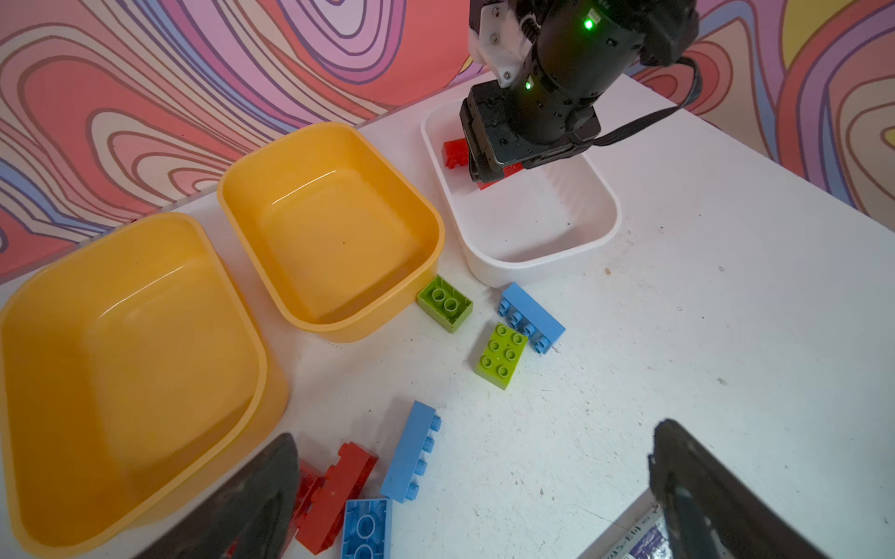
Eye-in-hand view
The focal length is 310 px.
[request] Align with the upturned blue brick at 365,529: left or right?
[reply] Left.
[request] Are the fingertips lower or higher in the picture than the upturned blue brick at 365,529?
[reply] Higher.
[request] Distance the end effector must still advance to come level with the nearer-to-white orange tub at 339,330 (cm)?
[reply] About 15.0 centimeters.
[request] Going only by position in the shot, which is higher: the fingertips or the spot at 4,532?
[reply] The fingertips.
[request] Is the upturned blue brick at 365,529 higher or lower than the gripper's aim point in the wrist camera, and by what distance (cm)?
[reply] Down 17.0 centimeters.
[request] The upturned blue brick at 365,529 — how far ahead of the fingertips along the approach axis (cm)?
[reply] About 6.5 centimeters.
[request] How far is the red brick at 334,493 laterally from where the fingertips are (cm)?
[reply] Left 8.3 centimeters.
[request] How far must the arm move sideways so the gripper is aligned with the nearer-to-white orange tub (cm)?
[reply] Left 8.9 centimeters.
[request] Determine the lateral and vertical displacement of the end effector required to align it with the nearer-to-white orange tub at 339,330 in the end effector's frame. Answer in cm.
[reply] Left 8.9 centimeters, down 6.6 centimeters.
